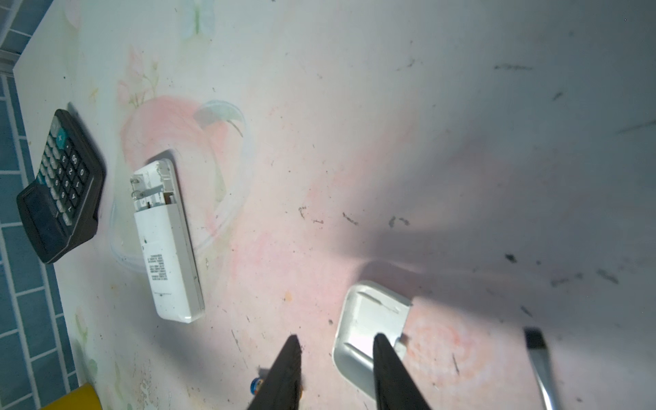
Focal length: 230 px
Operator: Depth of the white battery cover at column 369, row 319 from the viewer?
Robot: 12.3 centimeters
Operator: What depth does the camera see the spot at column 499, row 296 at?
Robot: 9.4 centimeters
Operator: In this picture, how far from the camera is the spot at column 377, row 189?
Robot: 11.3 centimeters
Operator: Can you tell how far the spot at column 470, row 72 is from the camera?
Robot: 8.9 centimeters
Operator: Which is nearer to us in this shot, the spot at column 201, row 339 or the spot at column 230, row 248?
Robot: the spot at column 230, row 248
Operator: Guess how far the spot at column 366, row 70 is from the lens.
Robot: 10.8 centimeters
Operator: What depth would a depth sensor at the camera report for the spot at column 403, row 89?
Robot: 10.2 centimeters
